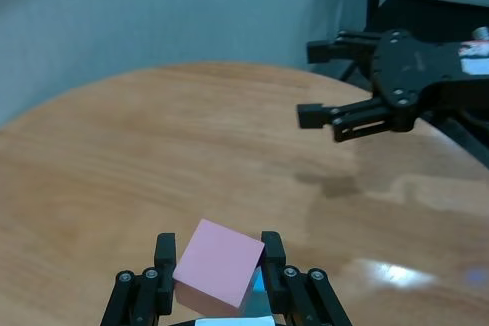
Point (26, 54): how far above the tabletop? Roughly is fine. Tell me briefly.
Its height is 6 centimetres.
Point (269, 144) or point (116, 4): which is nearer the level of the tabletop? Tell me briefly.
It's point (269, 144).
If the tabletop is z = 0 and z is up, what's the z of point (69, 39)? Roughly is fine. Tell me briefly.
It's 5 centimetres up.
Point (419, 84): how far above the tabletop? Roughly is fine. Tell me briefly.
It's 12 centimetres up.
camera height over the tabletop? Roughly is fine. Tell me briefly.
The camera is at 29 centimetres.
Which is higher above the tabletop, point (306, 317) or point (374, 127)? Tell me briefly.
It's point (306, 317).
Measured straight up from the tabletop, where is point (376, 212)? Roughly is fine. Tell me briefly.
It's 0 centimetres up.
